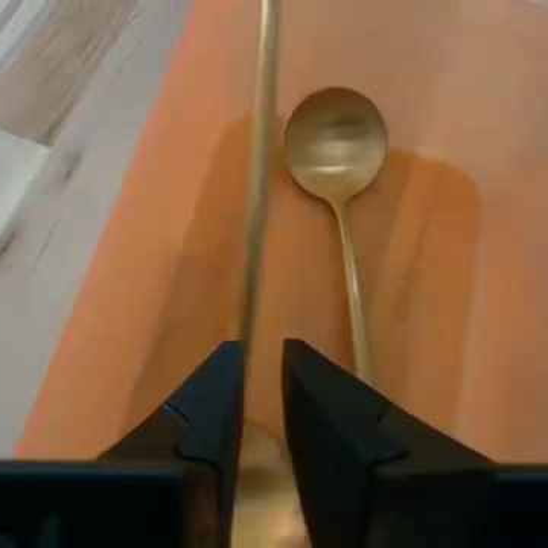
[request] Would the orange tray at [524, 229] have to move rightward in the picture to reach its centre?
[reply] No
[request] If the robot grabbed at the view's centre and missed the orange tray at [524, 229], which way should the next attempt move, left or right?
[reply] Right
